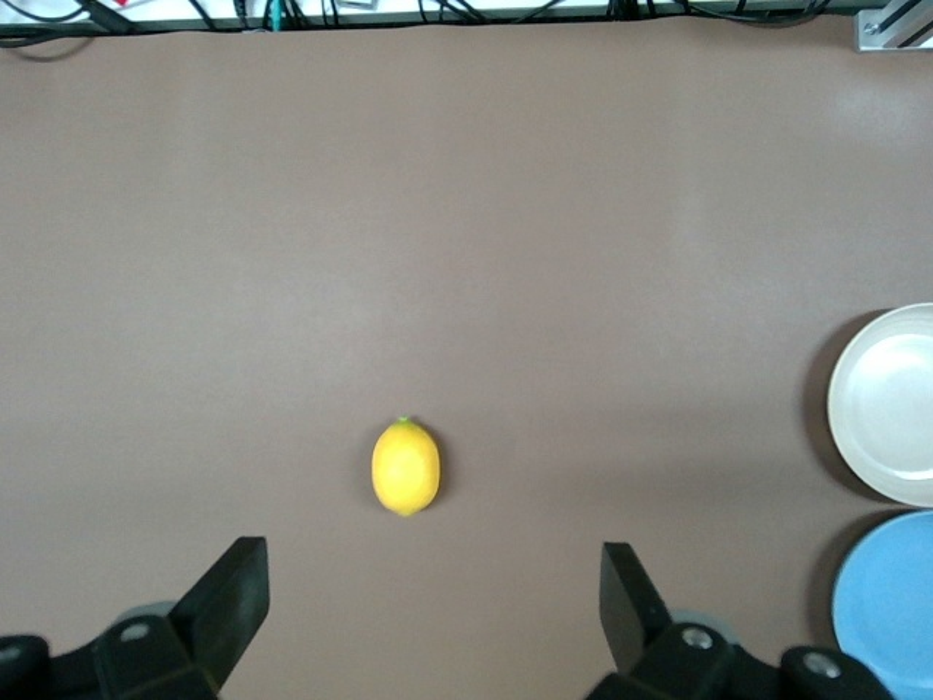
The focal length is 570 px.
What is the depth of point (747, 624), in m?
0.543
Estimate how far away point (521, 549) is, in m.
0.547
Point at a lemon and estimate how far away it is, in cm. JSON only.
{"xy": [406, 460], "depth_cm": 49.7}
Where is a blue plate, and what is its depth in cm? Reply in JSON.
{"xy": [882, 597], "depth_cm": 53.4}
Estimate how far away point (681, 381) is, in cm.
54.3
